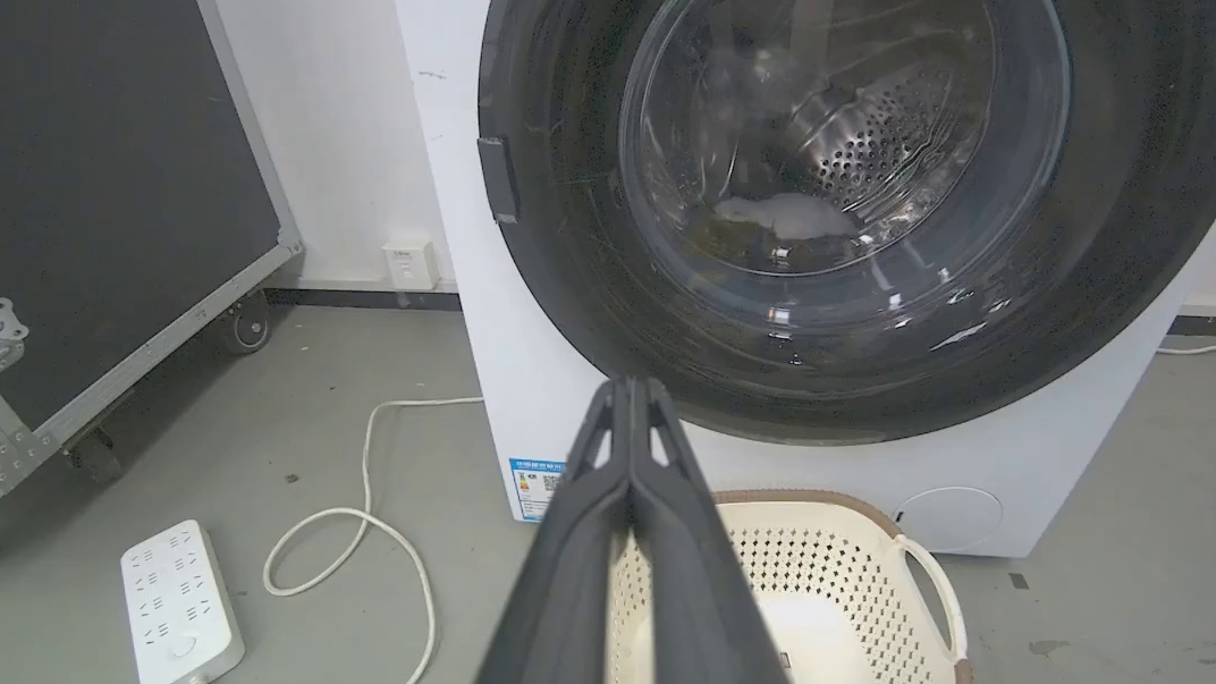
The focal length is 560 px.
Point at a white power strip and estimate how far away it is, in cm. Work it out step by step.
Position in the image: (180, 613)
Edge pixels: (131, 632), (228, 600)
Size in the image = sqrt((228 - 131)**2 + (632 - 600)**2) = 102 px
Physical size ~ 10.7 cm
Distance = focal length * physical size / size in the image = 560 * 10.7 / 102 = 58.7 cm
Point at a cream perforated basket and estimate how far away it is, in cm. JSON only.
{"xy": [881, 677], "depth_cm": 52.6}
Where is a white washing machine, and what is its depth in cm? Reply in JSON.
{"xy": [830, 187], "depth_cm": 44.7}
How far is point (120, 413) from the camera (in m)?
0.971
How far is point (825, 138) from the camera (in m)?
0.426
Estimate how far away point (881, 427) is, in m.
0.478
